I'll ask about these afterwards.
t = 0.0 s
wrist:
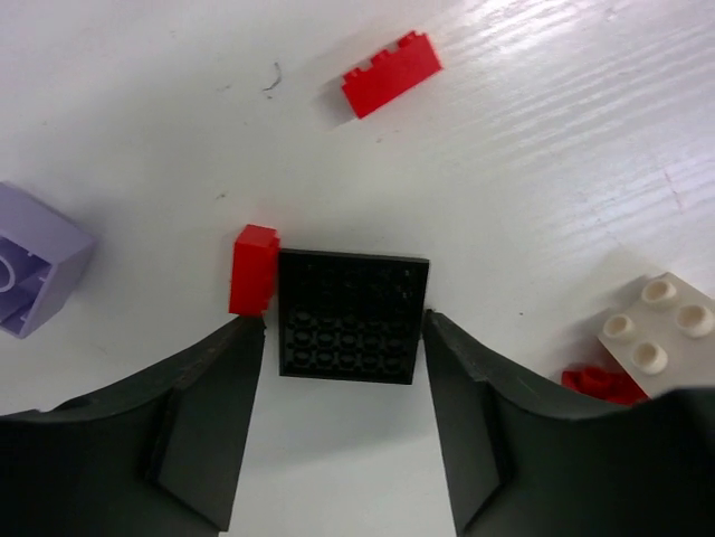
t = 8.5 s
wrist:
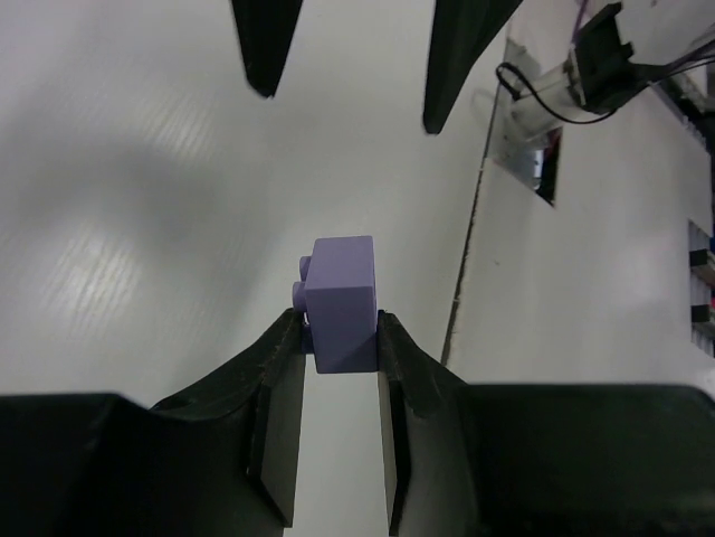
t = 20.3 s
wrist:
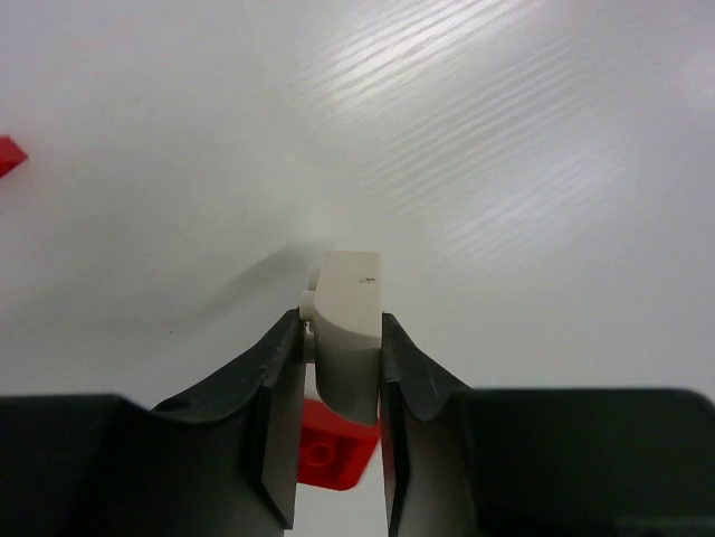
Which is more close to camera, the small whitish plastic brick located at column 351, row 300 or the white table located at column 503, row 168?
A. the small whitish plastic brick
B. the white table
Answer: A
